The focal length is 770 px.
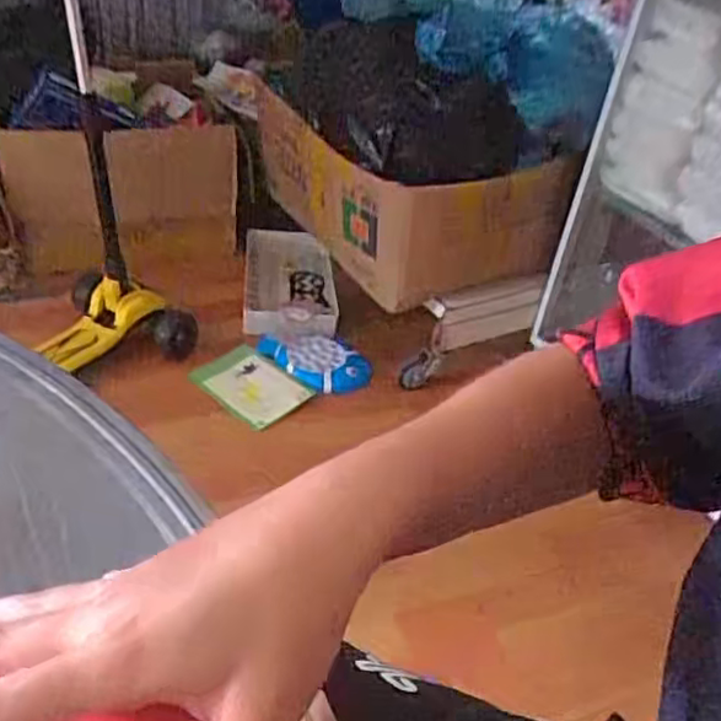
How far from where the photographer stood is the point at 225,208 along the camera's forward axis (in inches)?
78.56

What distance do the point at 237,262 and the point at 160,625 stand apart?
1.952 meters

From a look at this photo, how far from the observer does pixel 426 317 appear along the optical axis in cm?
181.3

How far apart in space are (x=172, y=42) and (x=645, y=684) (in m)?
2.045

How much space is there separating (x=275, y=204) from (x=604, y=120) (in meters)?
0.854

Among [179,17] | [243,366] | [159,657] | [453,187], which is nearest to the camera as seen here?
[159,657]

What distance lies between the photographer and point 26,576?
23.76 inches

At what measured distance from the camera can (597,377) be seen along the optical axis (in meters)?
0.334

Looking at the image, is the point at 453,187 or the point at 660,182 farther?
the point at 453,187

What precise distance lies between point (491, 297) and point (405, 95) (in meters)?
0.496

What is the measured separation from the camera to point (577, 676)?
128.1 cm

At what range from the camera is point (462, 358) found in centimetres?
177.9

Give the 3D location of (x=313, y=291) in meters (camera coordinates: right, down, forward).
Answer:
(-0.127, -0.174, 2.064)

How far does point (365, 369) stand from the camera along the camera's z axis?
72.33 inches

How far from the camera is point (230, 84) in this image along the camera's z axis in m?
2.231

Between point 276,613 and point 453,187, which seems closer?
point 276,613

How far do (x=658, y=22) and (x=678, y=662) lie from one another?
1400mm

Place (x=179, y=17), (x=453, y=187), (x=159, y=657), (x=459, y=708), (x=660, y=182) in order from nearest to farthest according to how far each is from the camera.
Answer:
(x=159, y=657)
(x=459, y=708)
(x=660, y=182)
(x=453, y=187)
(x=179, y=17)

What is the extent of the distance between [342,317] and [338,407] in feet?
0.812

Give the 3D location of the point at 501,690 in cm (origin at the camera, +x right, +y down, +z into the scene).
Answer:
(23.8, 56.1, 126.9)

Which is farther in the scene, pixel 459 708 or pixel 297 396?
pixel 297 396

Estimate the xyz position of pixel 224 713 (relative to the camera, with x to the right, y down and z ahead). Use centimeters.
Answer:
(-3.8, 9.8, 20.4)

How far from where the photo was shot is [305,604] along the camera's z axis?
8.55 inches
